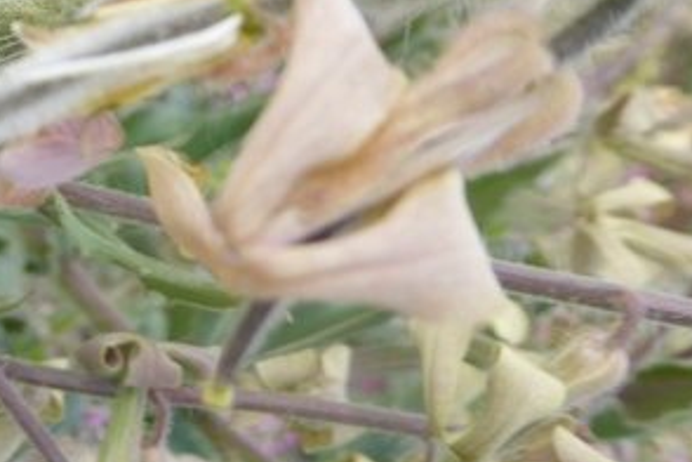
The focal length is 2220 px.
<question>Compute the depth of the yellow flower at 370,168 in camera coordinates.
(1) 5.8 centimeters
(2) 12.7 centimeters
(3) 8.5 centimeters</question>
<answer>(2)</answer>
